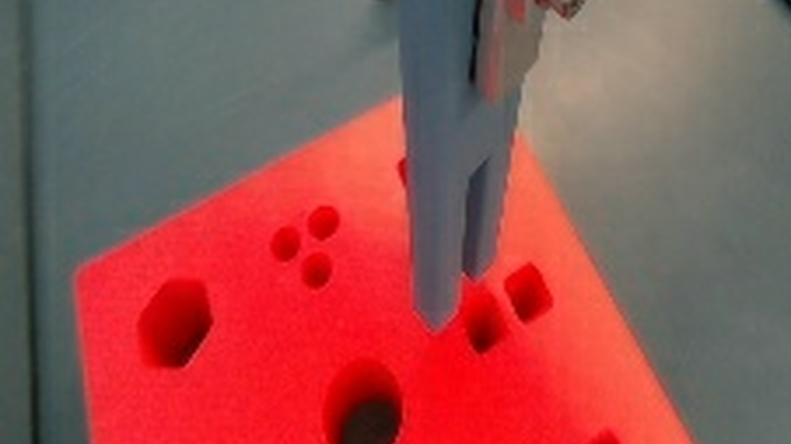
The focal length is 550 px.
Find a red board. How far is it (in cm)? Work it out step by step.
Position in the image: (257, 358)
Endpoints: (85, 347), (638, 347)
Size in pixels = 638 - 85 = 553 px
True size ≈ 25.5 cm
Depth = focal length × true size / size in pixels = 550 × 25.5 / 553 = 25.4 cm
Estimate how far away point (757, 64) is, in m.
0.394
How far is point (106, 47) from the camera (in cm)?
39.7
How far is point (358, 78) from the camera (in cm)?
38.6
